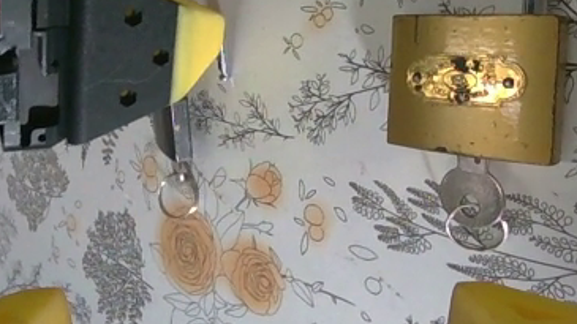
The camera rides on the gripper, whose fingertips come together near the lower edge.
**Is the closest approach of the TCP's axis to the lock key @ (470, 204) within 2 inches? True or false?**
False

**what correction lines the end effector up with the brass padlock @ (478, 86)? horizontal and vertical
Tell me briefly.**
Shift 2.4 inches to the right and 0.0 inches up.

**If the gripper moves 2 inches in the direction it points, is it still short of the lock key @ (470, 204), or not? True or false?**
True

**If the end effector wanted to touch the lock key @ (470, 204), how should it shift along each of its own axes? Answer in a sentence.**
The gripper should go 2.4 inches to the right, 1.4 inches down and 2.9 inches forward.

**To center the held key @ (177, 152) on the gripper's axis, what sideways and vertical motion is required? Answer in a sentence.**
Move the gripper 1.2 inches to the left and 2.6 inches down.

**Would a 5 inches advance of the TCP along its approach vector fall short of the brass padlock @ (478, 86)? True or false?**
False

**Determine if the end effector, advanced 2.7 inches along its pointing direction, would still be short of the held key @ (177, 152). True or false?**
True

